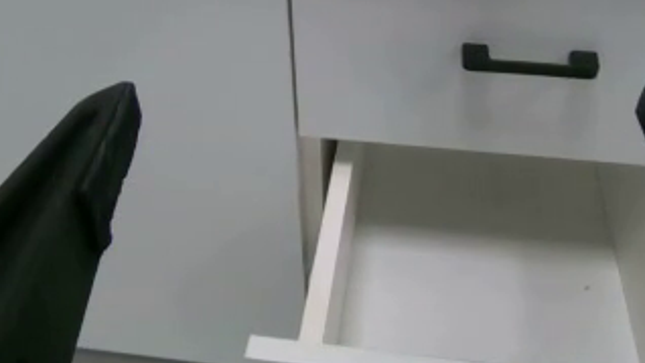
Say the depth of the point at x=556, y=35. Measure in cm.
Roughly 49.1cm from the viewpoint.
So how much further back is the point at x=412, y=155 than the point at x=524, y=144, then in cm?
The point at x=412, y=155 is 24.3cm farther back.
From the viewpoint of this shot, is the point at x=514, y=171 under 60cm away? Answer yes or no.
no
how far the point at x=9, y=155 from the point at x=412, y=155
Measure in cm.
Close to 44.5cm.
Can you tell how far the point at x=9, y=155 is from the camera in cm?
Looks like 67.2cm.
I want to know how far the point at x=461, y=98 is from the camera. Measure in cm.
54.4cm or so.
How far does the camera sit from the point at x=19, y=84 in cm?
Depth: 60.4cm.
